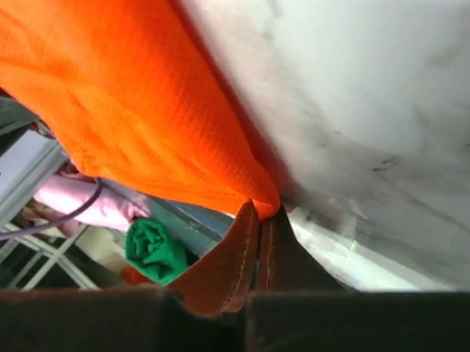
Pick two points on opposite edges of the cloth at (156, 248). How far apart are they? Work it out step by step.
True size ≈ 7.9 cm
Edges: (136, 268), (170, 236)
Size in pixels = sqrt((170 - 136)^2 + (268 - 236)^2) = 47 px
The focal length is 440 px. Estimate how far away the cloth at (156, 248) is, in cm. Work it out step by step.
Distance = focal length * true size / size in pixels = 440 * 7.9 / 47 = 74.0 cm
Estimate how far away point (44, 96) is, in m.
0.160
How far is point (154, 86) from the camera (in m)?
0.085
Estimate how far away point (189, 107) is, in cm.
8.9
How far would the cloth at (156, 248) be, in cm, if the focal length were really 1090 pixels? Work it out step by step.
Distance = focal length * true size / size in pixels = 1090 * 7.9 / 47 = 183.2 cm
